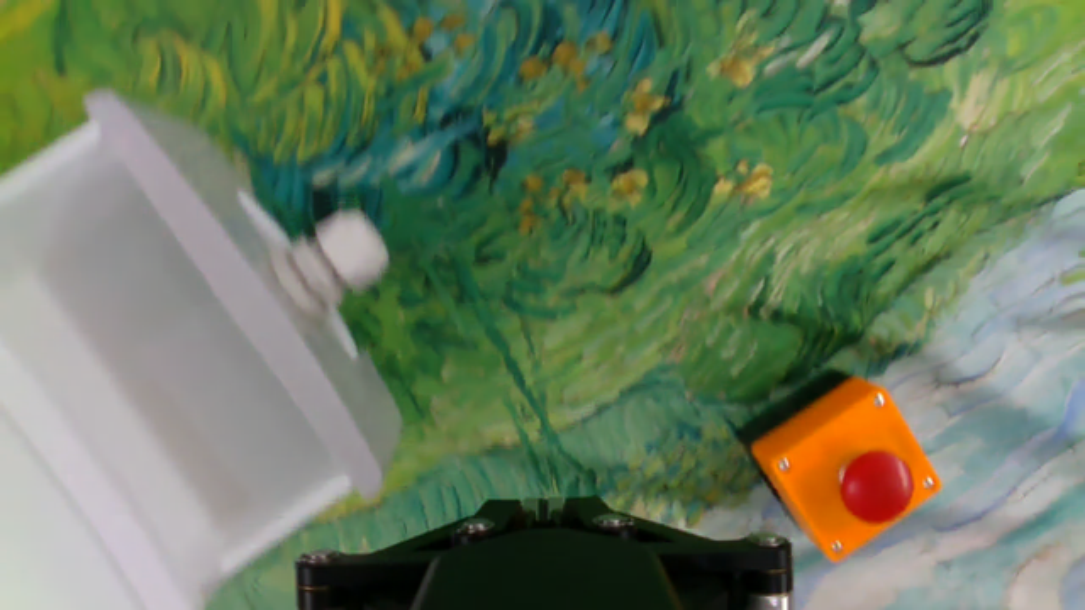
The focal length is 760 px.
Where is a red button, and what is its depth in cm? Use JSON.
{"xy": [875, 482], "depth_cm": 40.7}
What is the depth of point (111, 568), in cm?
26.8
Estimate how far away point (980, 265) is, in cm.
48.7
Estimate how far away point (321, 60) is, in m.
0.436
